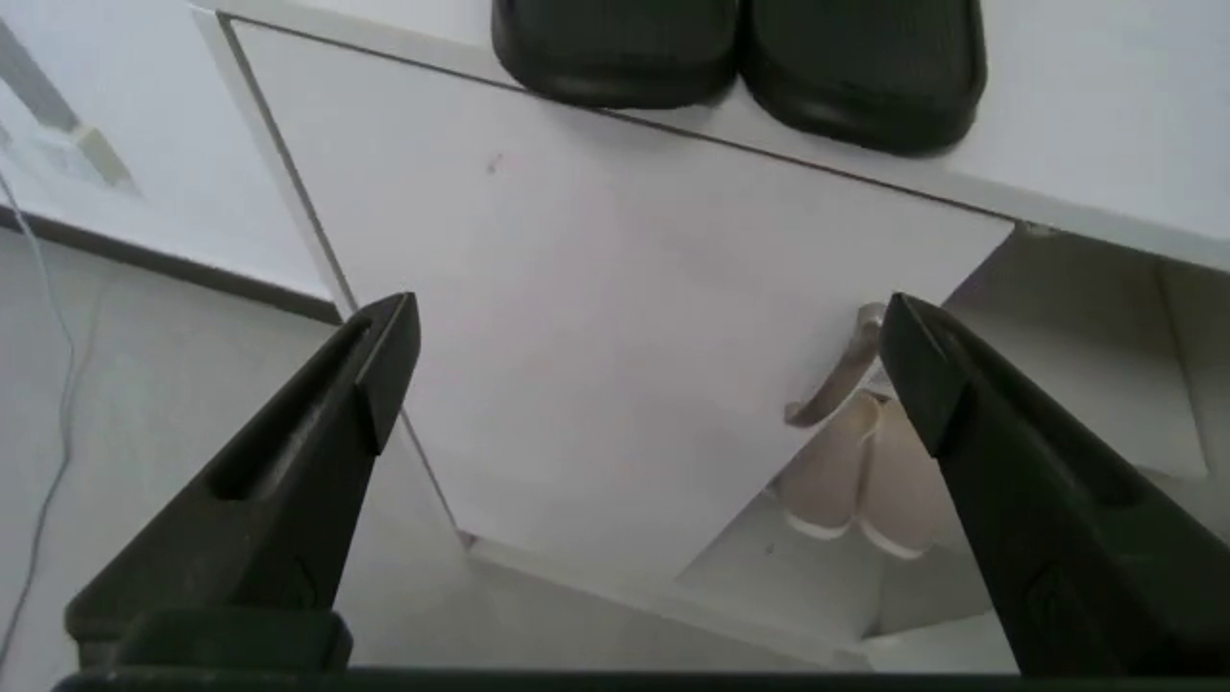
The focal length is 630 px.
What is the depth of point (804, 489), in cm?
60.1
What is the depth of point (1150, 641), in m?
0.06
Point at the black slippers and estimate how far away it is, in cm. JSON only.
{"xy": [731, 39], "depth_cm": 18.3}
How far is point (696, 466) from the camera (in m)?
0.41
